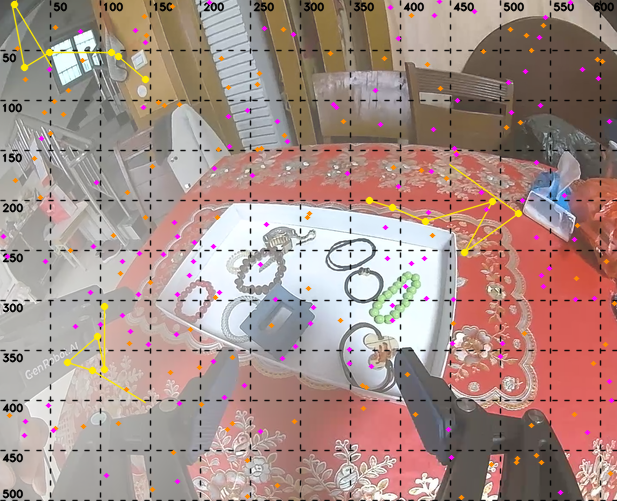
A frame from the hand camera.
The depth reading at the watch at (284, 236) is 0.353 metres.
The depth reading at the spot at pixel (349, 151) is 0.557 metres.
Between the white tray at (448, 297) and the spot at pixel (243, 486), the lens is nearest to the spot at pixel (243, 486).
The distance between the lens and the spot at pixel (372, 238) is 0.349 metres.
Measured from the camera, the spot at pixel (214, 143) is 0.887 metres away.
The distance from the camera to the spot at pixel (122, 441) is 0.054 metres.
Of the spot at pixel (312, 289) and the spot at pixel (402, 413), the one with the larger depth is the spot at pixel (312, 289).
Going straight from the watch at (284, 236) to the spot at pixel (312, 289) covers 0.087 metres.
